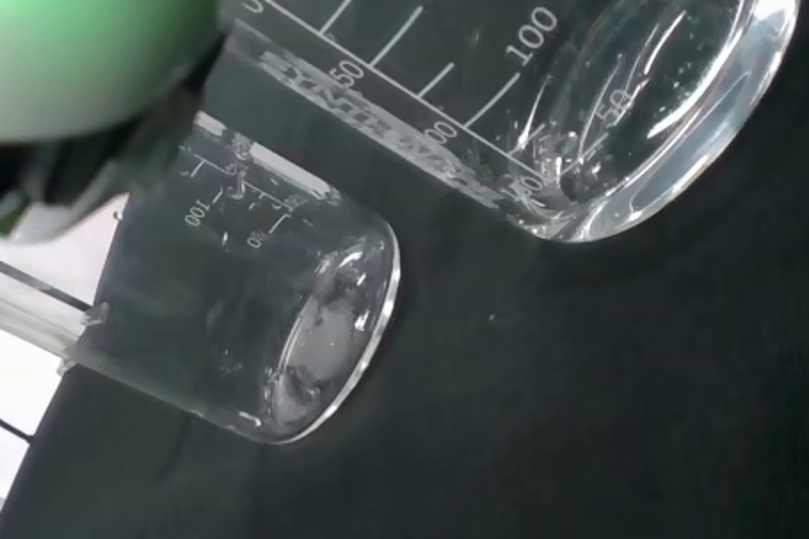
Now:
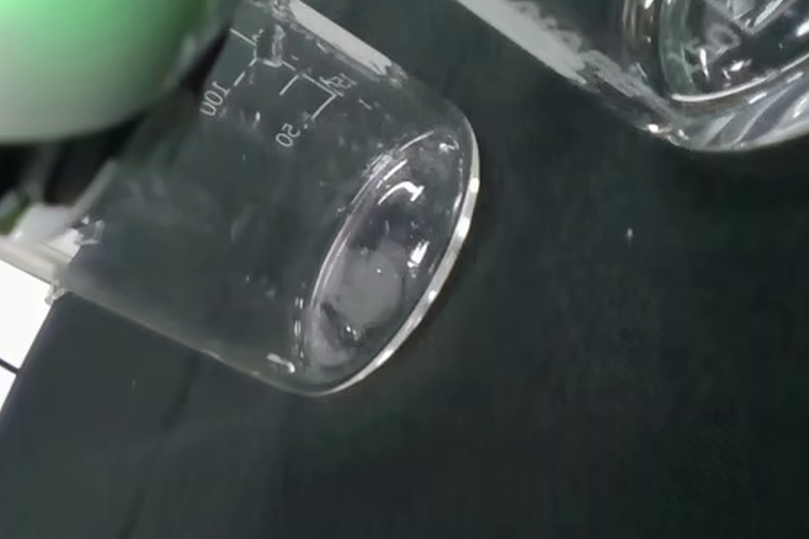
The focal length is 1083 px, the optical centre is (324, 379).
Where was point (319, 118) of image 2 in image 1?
[276, 230]
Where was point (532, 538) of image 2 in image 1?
[424, 537]
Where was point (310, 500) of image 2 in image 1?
[276, 525]
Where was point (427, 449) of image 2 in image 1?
[359, 479]
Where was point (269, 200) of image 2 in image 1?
[239, 293]
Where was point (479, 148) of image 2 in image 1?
[399, 247]
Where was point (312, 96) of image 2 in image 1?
[269, 216]
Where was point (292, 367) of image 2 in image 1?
[258, 421]
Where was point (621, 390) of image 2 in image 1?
[482, 429]
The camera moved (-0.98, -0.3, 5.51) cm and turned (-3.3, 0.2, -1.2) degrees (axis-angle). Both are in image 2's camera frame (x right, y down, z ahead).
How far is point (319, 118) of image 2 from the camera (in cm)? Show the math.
Match in image 1: (276, 230)
Lens distortion: small
With the camera's turn undone = (276, 230) rotated by (3.3, -0.2, 1.2) degrees = (276, 165)
Disparity in y = 165 - 118 = 47 px
Pixels from centre = 165 - 379 = -214 px
Depth = (focal length * move down - pixels from centre * move ahead) / disparity = (1083 * (-0.3) - (-214) * 5.51) / 47 = (-324.9 - (-1179.14)) / 47 = 854.24 / 47 = 18.2 cm
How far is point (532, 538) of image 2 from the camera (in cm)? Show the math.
Match in image 1: (424, 537)
Lens distortion: small
With the camera's turn undone = (424, 537) rotated by (3.3, -0.2, 1.2) degrees = (417, 476)
Disparity in x = 417 - 532 = -115 px
Pixels from centre = 417 - 324 = 93 px
Depth = (focal length * move right - pixels from centre * move ahead) / disparity = (1083 * (-0.98) - 93 * 5.51) / (-115) = (-1061.34 - 512.43) / (-115) = -1573.77 / (-115) = 13.7 cm
